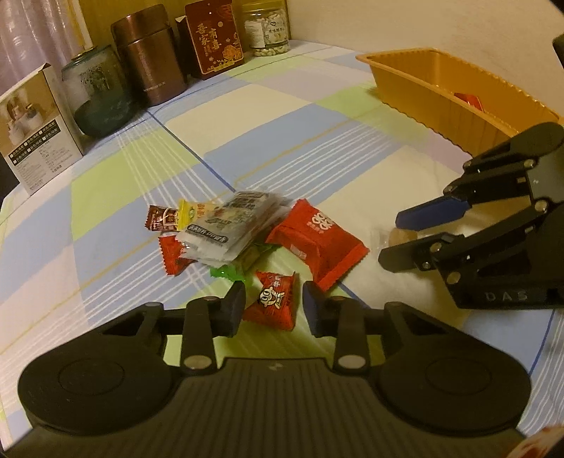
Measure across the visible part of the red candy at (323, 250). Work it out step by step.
Actual size: about 5.7 cm
Edge pixels: (286, 218), (347, 270)
Size in the image = sqrt((347 - 286)^2 + (270 - 218)^2) = 80 px
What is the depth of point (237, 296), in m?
0.120
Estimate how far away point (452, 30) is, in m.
0.304
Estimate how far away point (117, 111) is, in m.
0.382
